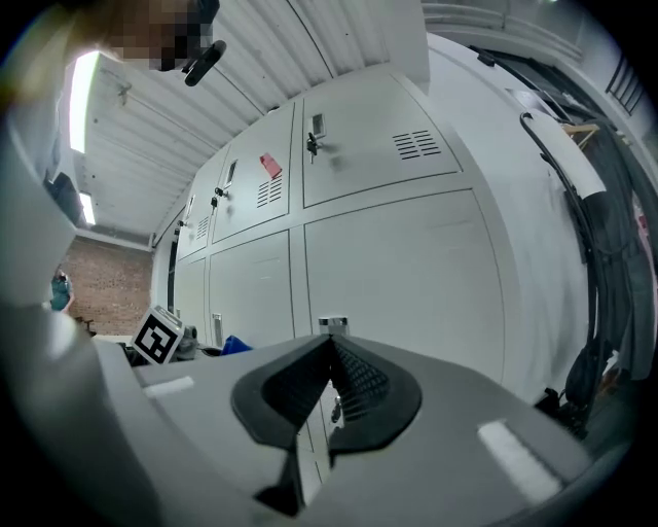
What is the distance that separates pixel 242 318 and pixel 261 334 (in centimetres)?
5.9

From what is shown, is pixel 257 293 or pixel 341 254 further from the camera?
pixel 257 293

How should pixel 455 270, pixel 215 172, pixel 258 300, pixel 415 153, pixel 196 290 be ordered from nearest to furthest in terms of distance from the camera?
pixel 455 270, pixel 415 153, pixel 258 300, pixel 196 290, pixel 215 172

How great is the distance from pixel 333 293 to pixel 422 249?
0.129 meters

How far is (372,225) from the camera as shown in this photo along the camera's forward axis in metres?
0.207

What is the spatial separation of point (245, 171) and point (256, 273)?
290 millimetres

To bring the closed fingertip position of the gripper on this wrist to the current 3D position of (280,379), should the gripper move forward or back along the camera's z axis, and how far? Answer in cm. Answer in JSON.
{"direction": "back", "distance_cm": 4.8}

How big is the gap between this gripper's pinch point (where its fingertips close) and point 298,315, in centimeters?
12.9

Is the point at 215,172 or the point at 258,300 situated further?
the point at 215,172

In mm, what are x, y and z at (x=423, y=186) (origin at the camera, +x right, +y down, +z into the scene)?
(130, -103, 188)

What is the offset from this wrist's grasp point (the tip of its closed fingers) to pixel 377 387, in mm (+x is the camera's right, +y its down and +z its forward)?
(28, 5, -49)

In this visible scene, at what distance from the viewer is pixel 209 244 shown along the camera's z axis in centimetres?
35.8

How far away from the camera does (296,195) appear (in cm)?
26.7

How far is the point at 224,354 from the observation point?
0.205 meters

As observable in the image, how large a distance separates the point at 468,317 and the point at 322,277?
197 millimetres

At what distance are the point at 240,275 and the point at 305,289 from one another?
0.159 m

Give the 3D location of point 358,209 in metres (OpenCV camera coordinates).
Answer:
(0.040, -0.074, 0.219)

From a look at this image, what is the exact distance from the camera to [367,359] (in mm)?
70

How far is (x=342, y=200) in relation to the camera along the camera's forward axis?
9.06 inches

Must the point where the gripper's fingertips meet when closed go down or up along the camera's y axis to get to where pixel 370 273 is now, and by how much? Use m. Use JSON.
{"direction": "up", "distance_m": 0.036}

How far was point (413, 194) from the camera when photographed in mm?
192

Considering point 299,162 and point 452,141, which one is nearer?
point 452,141

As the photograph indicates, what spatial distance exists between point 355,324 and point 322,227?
0.484ft

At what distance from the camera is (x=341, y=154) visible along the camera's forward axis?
24.8cm

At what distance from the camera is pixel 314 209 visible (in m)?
0.247

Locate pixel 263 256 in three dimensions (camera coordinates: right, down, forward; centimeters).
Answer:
(-12.3, -0.6, 27.1)

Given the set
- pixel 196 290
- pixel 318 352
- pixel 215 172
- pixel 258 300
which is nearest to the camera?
pixel 318 352
